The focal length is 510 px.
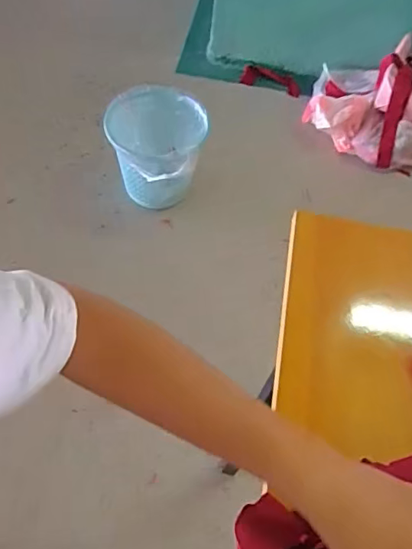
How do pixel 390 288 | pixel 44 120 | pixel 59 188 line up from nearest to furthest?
pixel 390 288 < pixel 59 188 < pixel 44 120

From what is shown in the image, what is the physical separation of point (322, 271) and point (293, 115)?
1.258 metres

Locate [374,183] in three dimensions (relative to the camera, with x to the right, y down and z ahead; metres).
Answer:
(0.532, -0.287, 1.621)

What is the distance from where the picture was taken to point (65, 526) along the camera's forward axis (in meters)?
0.992

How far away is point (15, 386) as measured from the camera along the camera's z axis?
1.100ft

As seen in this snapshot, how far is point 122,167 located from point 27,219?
14.04 inches

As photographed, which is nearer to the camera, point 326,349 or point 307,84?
point 326,349

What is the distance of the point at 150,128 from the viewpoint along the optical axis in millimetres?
1409

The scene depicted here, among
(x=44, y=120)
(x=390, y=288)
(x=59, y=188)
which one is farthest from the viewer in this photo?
(x=44, y=120)

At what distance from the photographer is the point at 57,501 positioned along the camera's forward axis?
1003 mm

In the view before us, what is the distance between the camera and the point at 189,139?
55.27 inches

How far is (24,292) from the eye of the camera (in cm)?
33.7

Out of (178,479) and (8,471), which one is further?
(178,479)

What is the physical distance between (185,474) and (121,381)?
79.9 centimetres

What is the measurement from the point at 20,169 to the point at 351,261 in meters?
1.183

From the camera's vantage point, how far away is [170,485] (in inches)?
42.52

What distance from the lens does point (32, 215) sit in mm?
1437

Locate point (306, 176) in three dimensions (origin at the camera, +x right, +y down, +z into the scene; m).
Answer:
(0.334, -0.331, 1.712)

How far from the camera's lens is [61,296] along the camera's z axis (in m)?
0.367

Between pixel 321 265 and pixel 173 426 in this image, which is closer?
pixel 173 426

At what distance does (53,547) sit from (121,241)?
773 mm

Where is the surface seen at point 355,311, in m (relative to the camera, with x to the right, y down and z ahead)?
(0.165, 0.041, 0.568)

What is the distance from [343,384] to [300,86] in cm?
137.9
